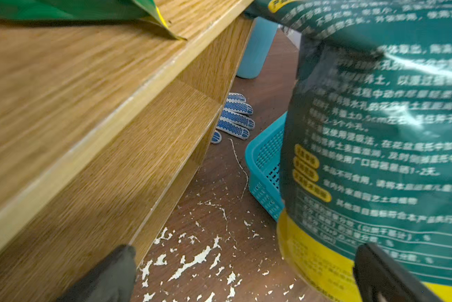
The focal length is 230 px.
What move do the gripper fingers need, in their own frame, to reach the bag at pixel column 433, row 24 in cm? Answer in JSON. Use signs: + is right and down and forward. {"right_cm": 9.9, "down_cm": -7.7, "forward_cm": 6.6}
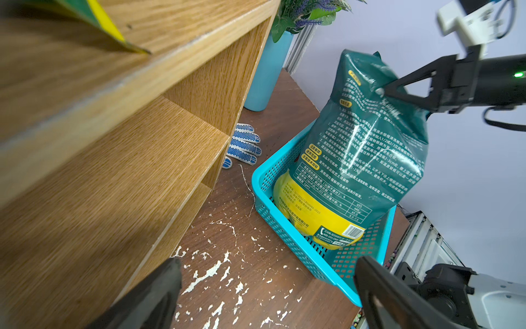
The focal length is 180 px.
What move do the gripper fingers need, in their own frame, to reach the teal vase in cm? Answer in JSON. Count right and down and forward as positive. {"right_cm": 2.4, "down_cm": -10.8, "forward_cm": 42.5}
